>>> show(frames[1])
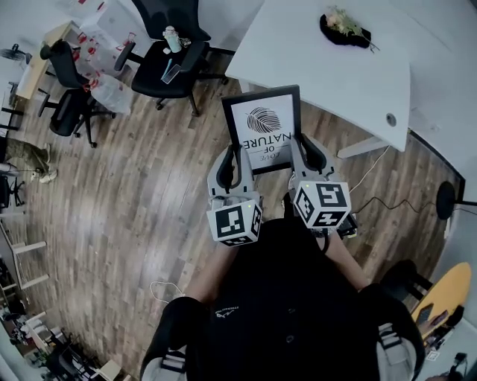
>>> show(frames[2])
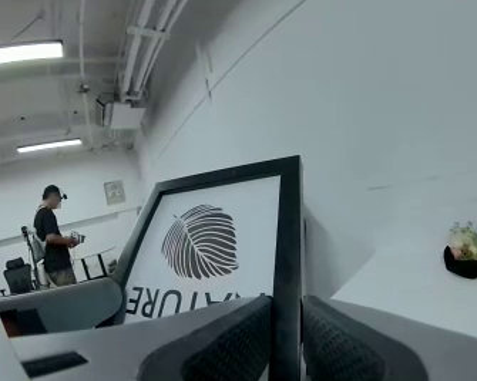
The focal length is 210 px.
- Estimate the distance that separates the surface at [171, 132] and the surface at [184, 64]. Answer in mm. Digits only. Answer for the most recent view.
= 972
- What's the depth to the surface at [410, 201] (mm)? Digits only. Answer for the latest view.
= 712
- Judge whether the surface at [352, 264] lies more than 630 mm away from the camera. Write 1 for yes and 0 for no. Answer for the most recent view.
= 1
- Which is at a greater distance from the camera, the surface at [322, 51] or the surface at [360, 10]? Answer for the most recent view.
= surface at [322, 51]
